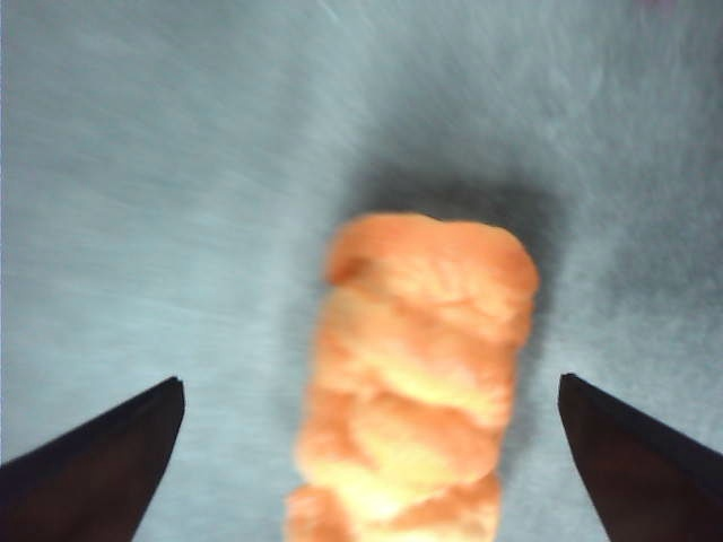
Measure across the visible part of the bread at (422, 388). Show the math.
Real span ≈ 5.4 cm
Edge pixels: (311, 370), (512, 403)
Apparent span = √((512 - 311)² + (403 - 370)²) = 204 px
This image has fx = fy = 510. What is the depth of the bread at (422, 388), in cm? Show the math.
Depth = focal length · real span / apparent span = 510 · 5.4 / 204 = 13.5 cm
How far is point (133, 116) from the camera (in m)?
0.18
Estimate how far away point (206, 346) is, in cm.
18.5
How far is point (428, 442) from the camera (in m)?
0.12
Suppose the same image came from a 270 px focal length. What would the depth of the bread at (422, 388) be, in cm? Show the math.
Depth = focal length · real span / apparent span = 270 · 5.4 / 204 = 7.1 cm
